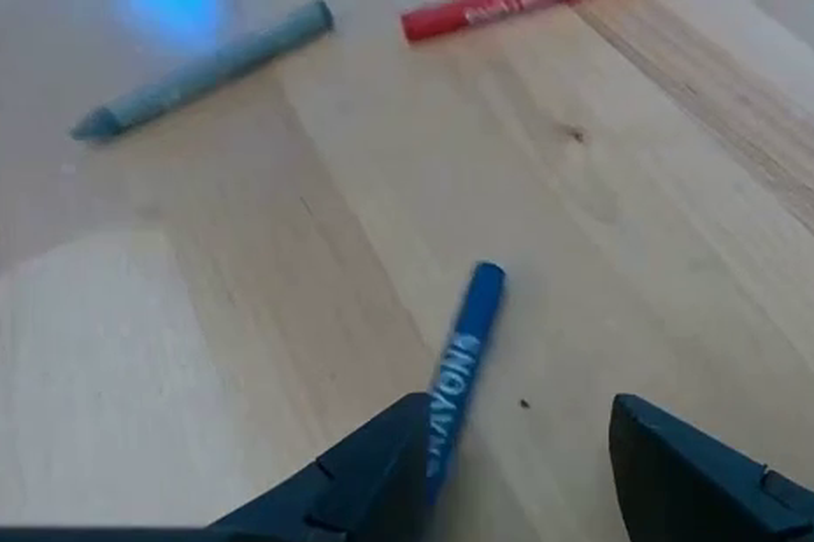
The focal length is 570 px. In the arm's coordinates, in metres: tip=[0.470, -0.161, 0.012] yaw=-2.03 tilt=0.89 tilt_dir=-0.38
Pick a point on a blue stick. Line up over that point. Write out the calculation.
Blue stick: at (465, 344)
Going straight down, the gripper lands at: (527, 439)
Error right in the image ≈ -0.012 m
Error up in the image ≈ 0.021 m
Image right, in the arm's axes = (cos(yaw), sin(yaw)) = (cos(-2.03), sin(-2.03)) = (-0.443, -0.896)
Image up, in the arm's axes = (-sin(yaw), cos(yaw)) = (0.896, -0.443)
Move = error right × image right + error up × image up = -0.012 × (-0.443, -0.896) + 0.021 × (0.896, -0.443) = (0.024, 0.001) m
Target = tip + move = (0.470, -0.161) + (0.024, 0.001) = (0.494, -0.160) m
Distance to move = √(0.024² + 0.001²) = 0.024 m
Lined up before moving (within 0.02 m)? 0.024 ≥ 0.02, so no
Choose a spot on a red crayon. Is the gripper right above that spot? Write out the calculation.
Red crayon: at (420, 32)
Going straight down, the gripper lands at: (527, 439)
Error right in the image ≈ -0.027 m
Error up in the image ≈ 0.132 m
Image right, in the arm's axes = (cos(yaw), sin(yaw)) = (cos(-2.03), sin(-2.03)) = (-0.443, -0.896)
Image up, in the arm's axes = (-sin(yaw), cos(yaw)) = (0.896, -0.443)
Move = error right × image right + error up × image up = -0.027 × (-0.443, -0.896) + 0.132 × (0.896, -0.443) = (0.130, -0.034) m
Target = tip + move = (0.470, -0.161) + (0.130, -0.034) = (0.600, -0.195) m
Distance to move = √(0.130² + (-0.034)²) = 0.134 m
Lined up (within 0.02 m)? 0.134 ≥ 0.02, so no
